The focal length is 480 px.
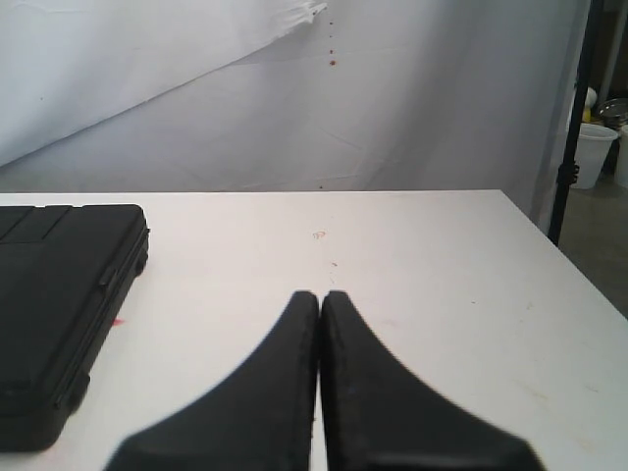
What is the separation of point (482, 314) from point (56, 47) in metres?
0.818

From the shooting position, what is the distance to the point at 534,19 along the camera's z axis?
35.57 inches

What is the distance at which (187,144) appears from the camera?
0.956 m

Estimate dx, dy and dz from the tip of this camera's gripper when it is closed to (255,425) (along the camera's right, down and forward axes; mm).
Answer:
(-9, -8, -60)

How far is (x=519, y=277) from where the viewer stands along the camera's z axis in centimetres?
51.8

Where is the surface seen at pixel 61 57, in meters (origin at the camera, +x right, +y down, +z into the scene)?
(-0.442, -0.278, 0.858)

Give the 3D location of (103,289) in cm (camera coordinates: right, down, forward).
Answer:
(-17.6, 6.3, 41.0)

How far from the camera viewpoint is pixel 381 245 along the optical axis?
570mm

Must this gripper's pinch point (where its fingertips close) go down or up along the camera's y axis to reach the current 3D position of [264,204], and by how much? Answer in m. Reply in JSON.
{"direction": "up", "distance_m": 0.049}

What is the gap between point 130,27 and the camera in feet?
2.788

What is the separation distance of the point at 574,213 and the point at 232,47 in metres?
2.088

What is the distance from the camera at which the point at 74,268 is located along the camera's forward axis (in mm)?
415

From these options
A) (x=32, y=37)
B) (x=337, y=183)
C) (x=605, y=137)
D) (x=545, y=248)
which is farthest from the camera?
(x=605, y=137)

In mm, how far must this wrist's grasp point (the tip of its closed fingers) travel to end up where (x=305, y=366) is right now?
40

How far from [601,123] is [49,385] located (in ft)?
11.443

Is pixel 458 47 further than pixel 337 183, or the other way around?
pixel 337 183

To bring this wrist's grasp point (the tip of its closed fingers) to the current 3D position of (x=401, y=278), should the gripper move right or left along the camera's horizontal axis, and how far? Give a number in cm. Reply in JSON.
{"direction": "right", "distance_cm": 9.2}

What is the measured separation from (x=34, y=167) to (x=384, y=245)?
74.5 centimetres

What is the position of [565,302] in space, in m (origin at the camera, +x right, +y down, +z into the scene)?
(0.247, 0.085, 0.478)

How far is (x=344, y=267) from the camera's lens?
1.733 feet

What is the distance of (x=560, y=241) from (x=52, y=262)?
2151mm

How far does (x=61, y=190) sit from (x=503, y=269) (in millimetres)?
853

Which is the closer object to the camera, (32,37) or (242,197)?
(242,197)

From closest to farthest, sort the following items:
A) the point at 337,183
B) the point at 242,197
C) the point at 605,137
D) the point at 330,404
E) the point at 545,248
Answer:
the point at 330,404 → the point at 545,248 → the point at 242,197 → the point at 337,183 → the point at 605,137

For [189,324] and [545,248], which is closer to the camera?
[189,324]

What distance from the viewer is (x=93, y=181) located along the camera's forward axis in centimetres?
97.7

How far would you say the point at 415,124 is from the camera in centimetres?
97.3
